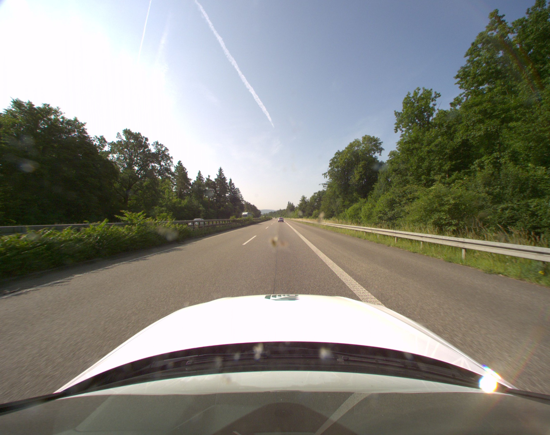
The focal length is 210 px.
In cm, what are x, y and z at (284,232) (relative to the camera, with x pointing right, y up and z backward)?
(60, -159, -2056)

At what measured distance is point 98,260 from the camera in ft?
24.5

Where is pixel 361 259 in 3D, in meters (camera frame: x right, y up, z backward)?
(2.85, -1.47, -7.05)

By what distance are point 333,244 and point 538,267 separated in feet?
23.5

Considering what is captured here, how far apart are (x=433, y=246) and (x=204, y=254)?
29.9 feet

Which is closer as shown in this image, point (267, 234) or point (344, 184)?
point (267, 234)

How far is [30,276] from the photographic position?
17.8ft

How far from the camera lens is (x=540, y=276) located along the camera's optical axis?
4.41m

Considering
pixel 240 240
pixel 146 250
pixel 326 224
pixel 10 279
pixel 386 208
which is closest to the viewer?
pixel 10 279

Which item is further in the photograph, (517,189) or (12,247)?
(517,189)

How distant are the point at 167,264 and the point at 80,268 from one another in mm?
2551

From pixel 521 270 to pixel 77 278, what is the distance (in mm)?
11133

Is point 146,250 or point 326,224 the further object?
point 326,224

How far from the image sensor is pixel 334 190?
60.2 meters

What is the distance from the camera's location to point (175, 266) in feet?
21.4

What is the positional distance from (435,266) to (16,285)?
1074 cm

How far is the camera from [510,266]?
5.34 meters

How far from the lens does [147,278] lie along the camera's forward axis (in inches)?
207

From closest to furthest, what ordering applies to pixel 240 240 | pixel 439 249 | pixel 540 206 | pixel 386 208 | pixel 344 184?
pixel 439 249 < pixel 240 240 < pixel 540 206 < pixel 386 208 < pixel 344 184

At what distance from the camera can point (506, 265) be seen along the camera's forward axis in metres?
5.41

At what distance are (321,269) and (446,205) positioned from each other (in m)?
11.7

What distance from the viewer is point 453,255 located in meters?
6.84

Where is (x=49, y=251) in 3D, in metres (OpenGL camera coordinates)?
(-6.88, -1.03, -6.18)
